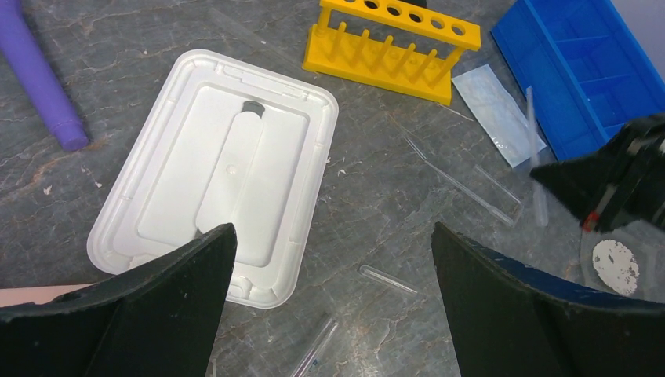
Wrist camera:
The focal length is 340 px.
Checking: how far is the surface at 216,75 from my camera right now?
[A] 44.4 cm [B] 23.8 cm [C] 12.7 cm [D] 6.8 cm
[A]
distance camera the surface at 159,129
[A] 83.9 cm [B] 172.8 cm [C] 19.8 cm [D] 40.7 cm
[D]
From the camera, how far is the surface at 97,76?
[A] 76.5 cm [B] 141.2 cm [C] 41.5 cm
[C]
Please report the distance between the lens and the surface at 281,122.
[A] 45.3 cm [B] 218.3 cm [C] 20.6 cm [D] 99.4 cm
[A]
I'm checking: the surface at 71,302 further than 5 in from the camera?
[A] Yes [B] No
[B]
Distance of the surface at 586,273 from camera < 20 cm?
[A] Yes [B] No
[B]
